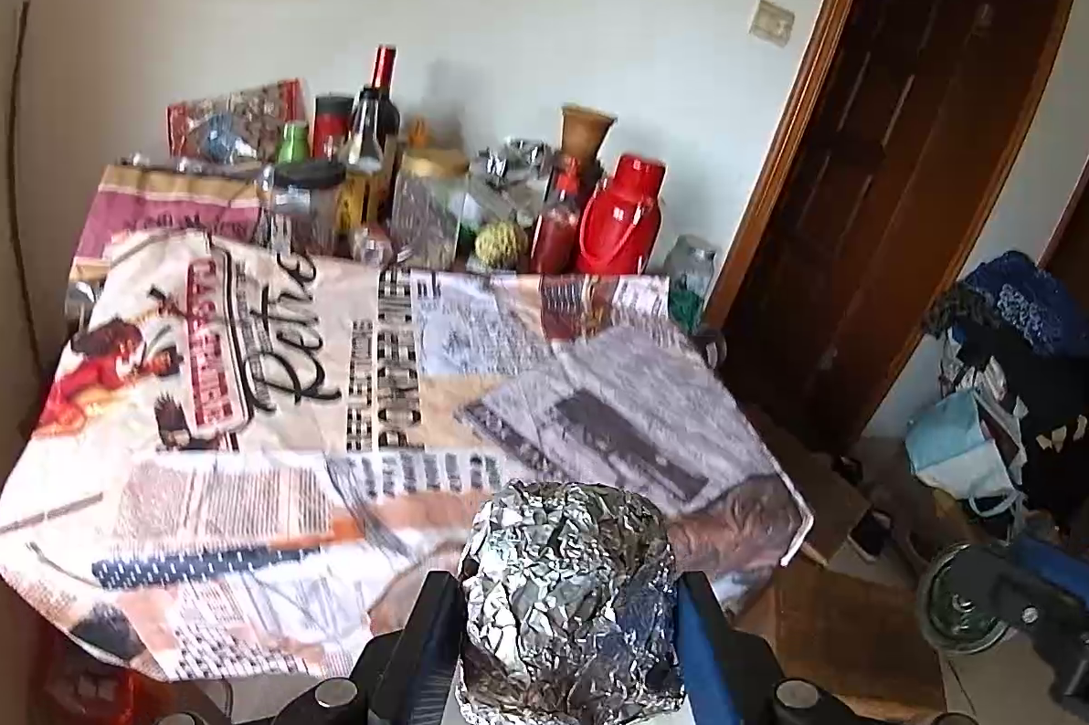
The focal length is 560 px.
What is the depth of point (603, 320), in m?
0.72
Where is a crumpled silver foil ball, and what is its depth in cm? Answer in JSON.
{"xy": [567, 615], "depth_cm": 9.6}
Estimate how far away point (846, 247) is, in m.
1.71
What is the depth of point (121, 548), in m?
0.32
